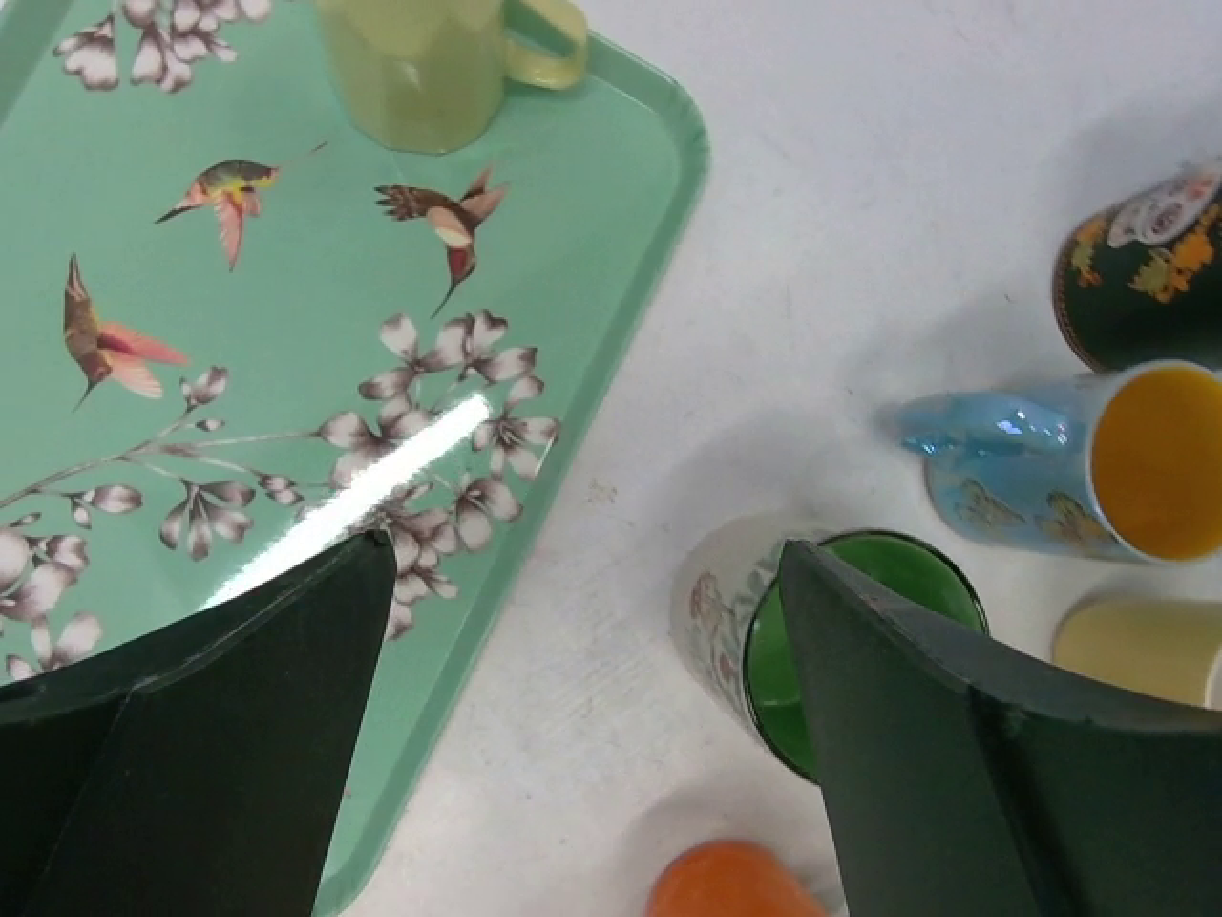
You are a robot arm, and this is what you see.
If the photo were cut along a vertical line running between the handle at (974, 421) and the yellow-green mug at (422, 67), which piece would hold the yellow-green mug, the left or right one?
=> left
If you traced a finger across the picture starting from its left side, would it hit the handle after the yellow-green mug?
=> yes
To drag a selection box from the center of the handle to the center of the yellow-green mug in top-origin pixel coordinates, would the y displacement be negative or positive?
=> negative
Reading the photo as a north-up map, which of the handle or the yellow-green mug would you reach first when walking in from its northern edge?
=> the yellow-green mug
